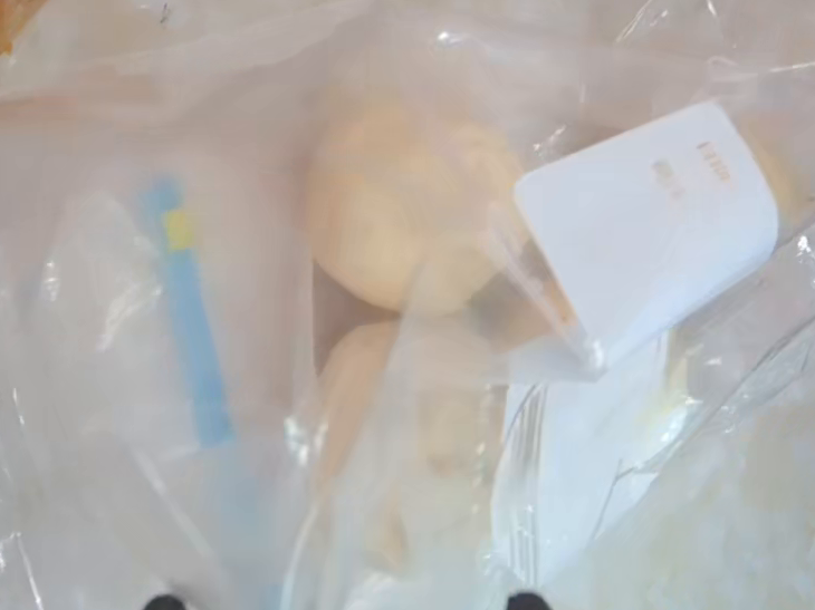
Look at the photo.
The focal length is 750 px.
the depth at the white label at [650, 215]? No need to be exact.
195 mm
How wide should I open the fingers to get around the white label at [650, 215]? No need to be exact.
48 mm
